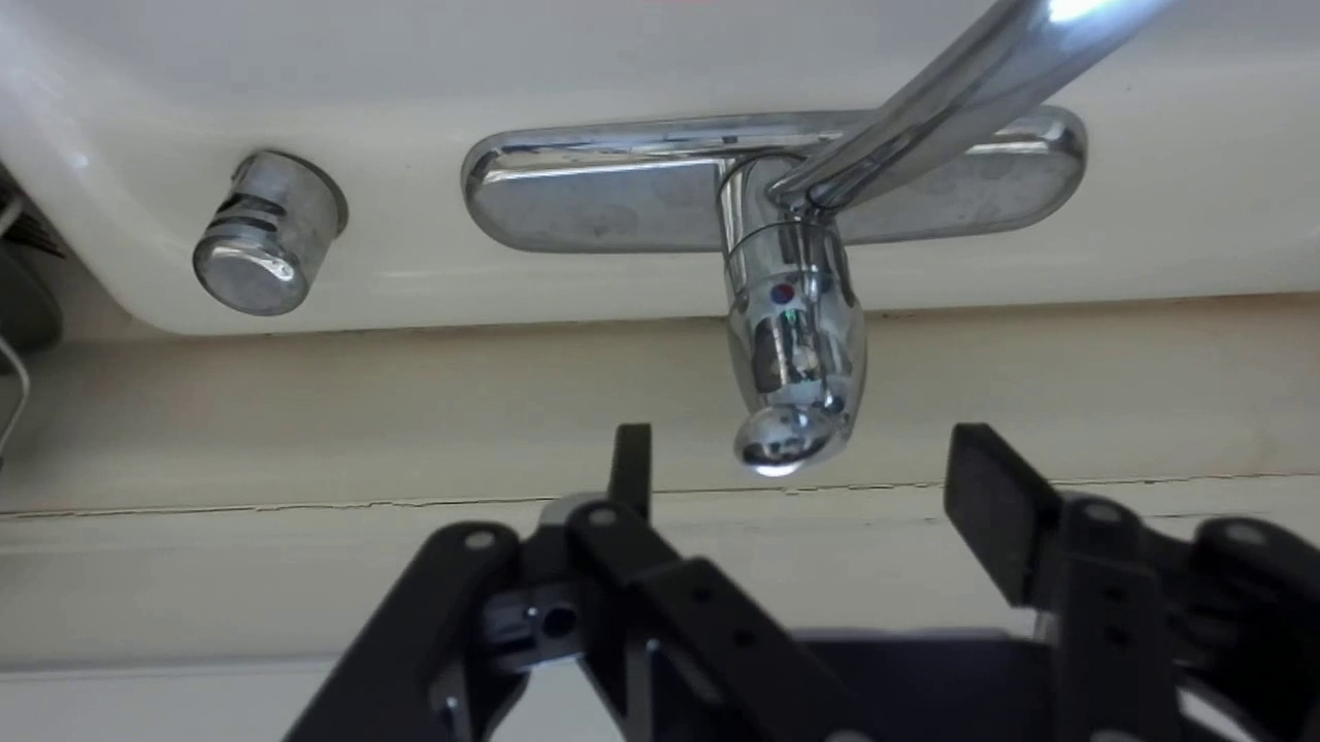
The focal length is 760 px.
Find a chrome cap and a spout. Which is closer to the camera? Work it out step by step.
Chrome cap: pixel (270, 232), depth ~ 28.3 cm
Spout: pixel (959, 103), depth ~ 18.7 cm
Compare the depths: 18.7 < 28.3
Answer: spout
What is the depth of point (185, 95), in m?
0.292
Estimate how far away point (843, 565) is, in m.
0.335
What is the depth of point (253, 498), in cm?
34.8
